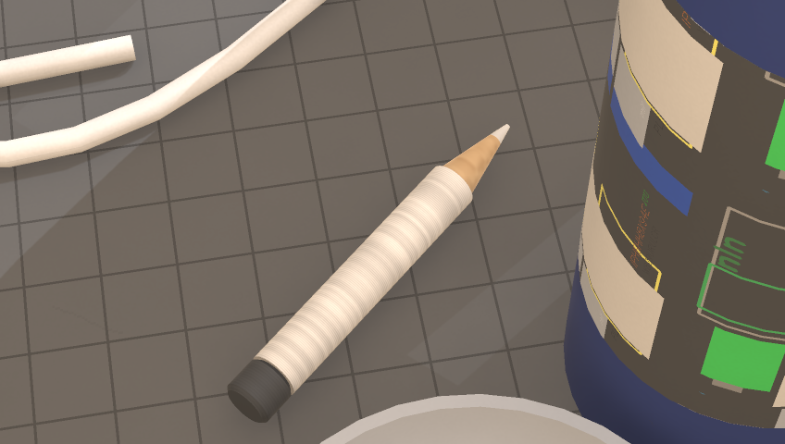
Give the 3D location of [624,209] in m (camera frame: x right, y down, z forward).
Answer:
(0.043, -0.002, 0.336)

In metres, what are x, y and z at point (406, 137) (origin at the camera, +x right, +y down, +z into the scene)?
(0.004, -0.021, 0.452)

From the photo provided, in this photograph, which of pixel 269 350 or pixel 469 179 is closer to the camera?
pixel 269 350

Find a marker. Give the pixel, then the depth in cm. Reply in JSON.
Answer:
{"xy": [359, 283], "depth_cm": 41.5}

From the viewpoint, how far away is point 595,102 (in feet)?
1.501

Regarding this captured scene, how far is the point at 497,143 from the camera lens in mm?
442

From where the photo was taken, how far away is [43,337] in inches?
16.58

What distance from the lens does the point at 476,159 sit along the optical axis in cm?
43.7

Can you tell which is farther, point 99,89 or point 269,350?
point 99,89

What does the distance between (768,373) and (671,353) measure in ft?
0.064

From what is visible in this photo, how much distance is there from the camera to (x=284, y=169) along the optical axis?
1.465 feet

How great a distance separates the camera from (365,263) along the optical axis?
1.371 feet

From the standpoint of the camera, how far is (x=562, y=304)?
1.397 ft

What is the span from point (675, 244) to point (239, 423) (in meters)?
0.126

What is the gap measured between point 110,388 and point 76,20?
4.28 inches

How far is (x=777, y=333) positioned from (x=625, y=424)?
6.5 centimetres

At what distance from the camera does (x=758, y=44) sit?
0.892 feet

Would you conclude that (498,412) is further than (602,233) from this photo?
Yes
